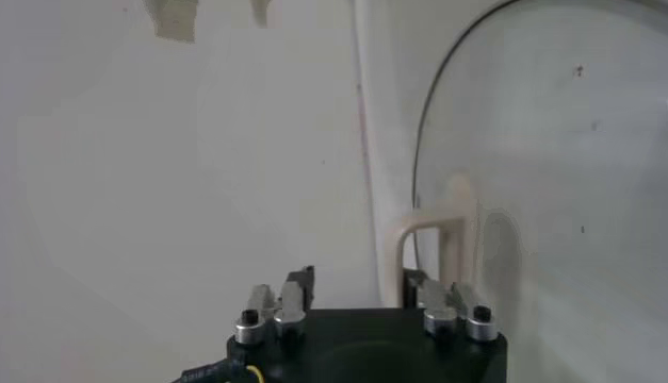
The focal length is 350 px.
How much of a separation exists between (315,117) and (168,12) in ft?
1.086

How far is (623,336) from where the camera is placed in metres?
0.136

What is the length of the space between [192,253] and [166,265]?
0.046 metres

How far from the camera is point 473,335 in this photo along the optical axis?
0.151m

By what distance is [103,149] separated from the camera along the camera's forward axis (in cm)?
51.6

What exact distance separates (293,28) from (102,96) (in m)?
0.291

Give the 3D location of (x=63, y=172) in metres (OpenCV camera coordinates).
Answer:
(-0.402, -0.028, 0.517)

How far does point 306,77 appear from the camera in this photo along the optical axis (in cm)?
52.5

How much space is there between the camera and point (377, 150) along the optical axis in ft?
1.597

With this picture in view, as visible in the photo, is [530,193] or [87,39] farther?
[87,39]

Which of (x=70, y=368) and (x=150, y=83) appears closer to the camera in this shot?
(x=150, y=83)

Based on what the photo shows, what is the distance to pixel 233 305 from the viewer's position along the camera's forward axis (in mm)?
586

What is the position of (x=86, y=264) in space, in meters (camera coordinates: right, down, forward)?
(-0.390, 0.115, 0.548)

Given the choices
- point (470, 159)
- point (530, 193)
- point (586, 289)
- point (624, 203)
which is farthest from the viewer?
point (470, 159)

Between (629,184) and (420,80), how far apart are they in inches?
7.89

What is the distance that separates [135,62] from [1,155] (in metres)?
0.239

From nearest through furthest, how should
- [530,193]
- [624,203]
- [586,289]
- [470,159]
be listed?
[624,203], [586,289], [530,193], [470,159]

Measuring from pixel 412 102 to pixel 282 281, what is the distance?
382 mm

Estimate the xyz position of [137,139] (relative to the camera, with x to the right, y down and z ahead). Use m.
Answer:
(-0.291, -0.076, 0.518)

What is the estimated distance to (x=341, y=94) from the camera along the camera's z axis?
53.5 cm

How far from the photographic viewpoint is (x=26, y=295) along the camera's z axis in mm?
549

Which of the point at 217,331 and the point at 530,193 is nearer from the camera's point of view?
the point at 530,193

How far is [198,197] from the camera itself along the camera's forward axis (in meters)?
0.544
